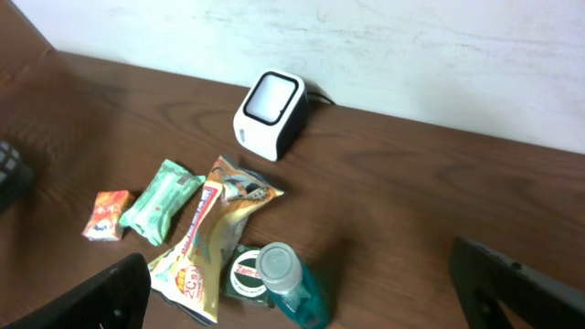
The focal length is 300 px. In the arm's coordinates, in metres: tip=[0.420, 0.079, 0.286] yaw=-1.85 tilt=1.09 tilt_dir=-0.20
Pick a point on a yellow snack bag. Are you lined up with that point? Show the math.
Yellow snack bag: at (186, 269)
Where the gripper would land if it went straight down: below the picture
Error right in the picture ≈ -0.146 m
Error up in the picture ≈ 0.075 m
Picture right, in the arm's axes = (cos(yaw), sin(yaw)) = (cos(-1.85), sin(-1.85)) = (-0.276, -0.961)
Picture up, in the arm's axes = (-sin(yaw), cos(yaw)) = (0.961, -0.276)
Move = error right × picture right + error up × picture up = -0.146 × (-0.276, -0.961) + 0.075 × (0.961, -0.276) = (0.112, 0.120) m
New position = tip + move = (0.420, 0.079) + (0.112, 0.120) = (0.532, 0.199) m
Distance to move = √(0.112² + 0.120²) = 0.164 m
Lined up (within 0.02 m)? 0.164 ≥ 0.02, so no
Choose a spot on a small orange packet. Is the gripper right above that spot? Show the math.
Small orange packet: at (102, 229)
Where the gripper would land if it went straight down: below the picture
Error right in the picture ≈ -0.314 m
Error up in the picture ≈ 0.152 m
Picture right, in the arm's axes = (cos(yaw), sin(yaw)) = (cos(-1.85), sin(-1.85)) = (-0.276, -0.961)
Picture up, in the arm's axes = (-sin(yaw), cos(yaw)) = (0.961, -0.276)
Move = error right × picture right + error up × picture up = -0.314 × (-0.276, -0.961) + 0.152 × (0.961, -0.276) = (0.233, 0.260) m
New position = tip + move = (0.420, 0.079) + (0.233, 0.260) = (0.653, 0.339) m
Distance to move = √(0.233² + 0.260²) = 0.349 m
Lined up (within 0.02 m)? 0.349 ≥ 0.02, so no
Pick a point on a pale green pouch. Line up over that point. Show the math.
Pale green pouch: at (175, 183)
Where the gripper would land if it went straight down: below the picture
Error right in the picture ≈ -0.214 m
Error up in the picture ≈ 0.220 m
Picture right, in the arm's axes = (cos(yaw), sin(yaw)) = (cos(-1.85), sin(-1.85)) = (-0.276, -0.961)
Picture up, in the arm's axes = (-sin(yaw), cos(yaw)) = (0.961, -0.276)
Move = error right × picture right + error up × picture up = -0.214 × (-0.276, -0.961) + 0.220 × (0.961, -0.276) = (0.270, 0.145) m
New position = tip + move = (0.420, 0.079) + (0.270, 0.145) = (0.690, 0.224) m
Distance to move = √(0.270² + 0.145²) = 0.306 m
Lined up before the move (within 0.02 m)? 0.306 ≥ 0.02, so no
